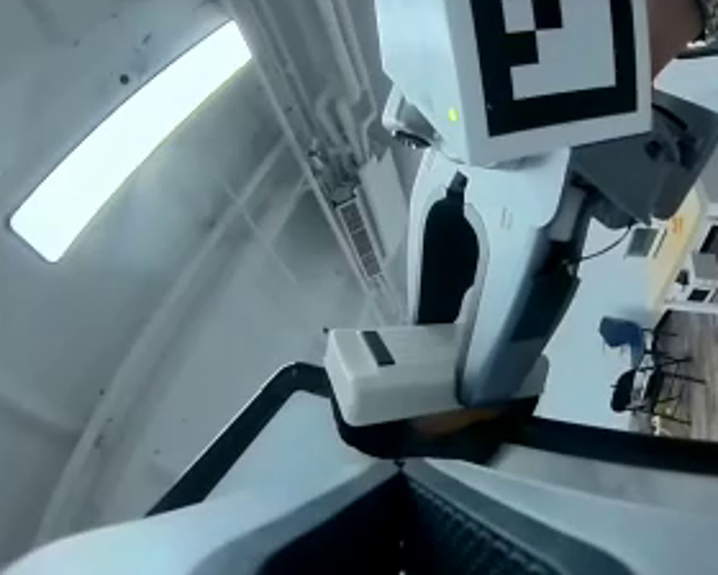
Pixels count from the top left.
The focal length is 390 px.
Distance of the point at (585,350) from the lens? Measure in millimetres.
4091 millimetres
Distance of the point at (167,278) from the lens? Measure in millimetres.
2226 millimetres
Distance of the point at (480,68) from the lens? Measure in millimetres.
92 millimetres
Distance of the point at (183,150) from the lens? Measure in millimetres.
2158 millimetres
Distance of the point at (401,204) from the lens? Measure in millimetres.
3280 millimetres
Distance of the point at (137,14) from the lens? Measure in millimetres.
1718 millimetres
